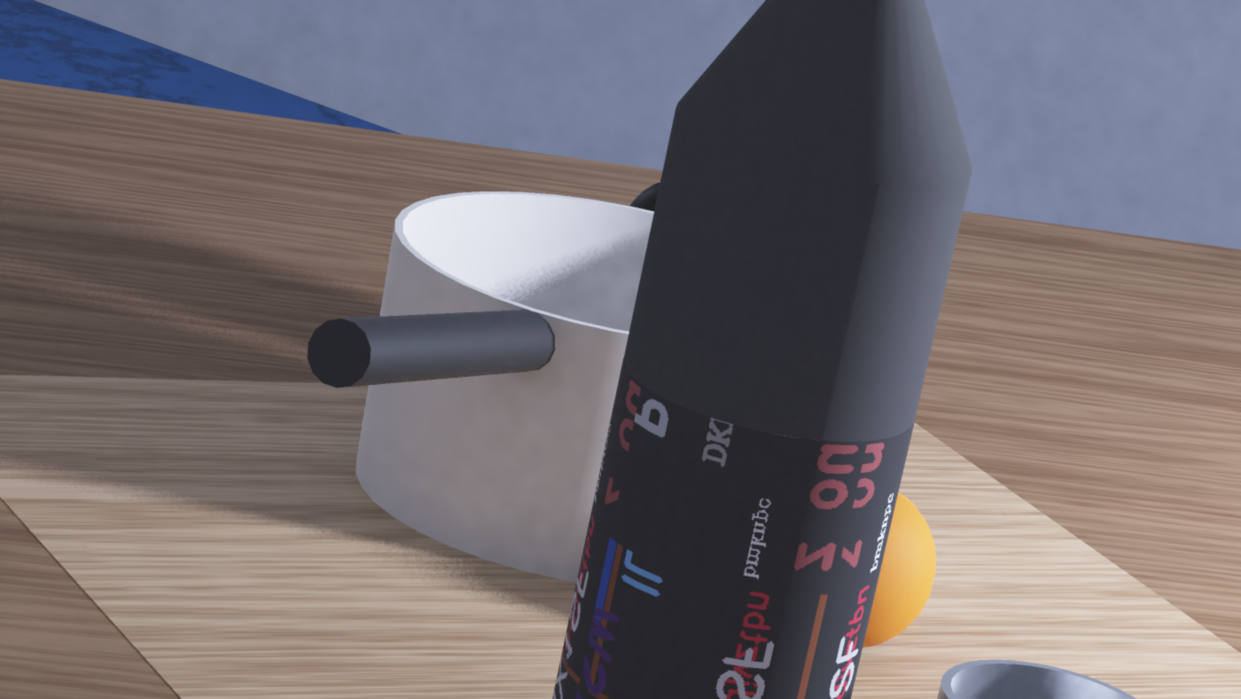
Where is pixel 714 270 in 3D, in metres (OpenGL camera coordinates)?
(0.027, 0.022, -1.225)

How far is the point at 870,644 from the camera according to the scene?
1513 mm

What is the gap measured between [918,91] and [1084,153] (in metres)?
3.41

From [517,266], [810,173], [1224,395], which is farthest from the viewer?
[1224,395]

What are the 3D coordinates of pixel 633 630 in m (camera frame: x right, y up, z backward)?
(0.004, -0.082, -1.258)

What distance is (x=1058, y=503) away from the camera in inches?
68.24

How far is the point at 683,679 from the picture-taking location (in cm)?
125.4

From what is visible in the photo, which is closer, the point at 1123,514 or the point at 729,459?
the point at 729,459

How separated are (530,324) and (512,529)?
84 mm

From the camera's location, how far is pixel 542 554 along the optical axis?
5.028ft

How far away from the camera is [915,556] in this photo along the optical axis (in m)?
1.50

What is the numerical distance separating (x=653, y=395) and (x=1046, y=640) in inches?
14.68

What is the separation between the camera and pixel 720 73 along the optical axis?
48.56 inches

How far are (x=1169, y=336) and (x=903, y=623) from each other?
532mm

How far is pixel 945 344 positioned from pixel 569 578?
42.6 cm

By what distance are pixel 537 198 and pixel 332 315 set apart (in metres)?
0.16

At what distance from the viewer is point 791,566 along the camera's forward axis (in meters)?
1.24

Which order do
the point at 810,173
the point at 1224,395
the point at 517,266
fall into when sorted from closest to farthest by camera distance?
the point at 810,173
the point at 517,266
the point at 1224,395

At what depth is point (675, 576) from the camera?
1248 millimetres

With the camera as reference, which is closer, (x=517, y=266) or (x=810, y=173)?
(x=810, y=173)

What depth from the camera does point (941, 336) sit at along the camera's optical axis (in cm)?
193.0

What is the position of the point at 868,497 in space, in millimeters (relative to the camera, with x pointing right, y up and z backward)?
(72, -43, -1251)
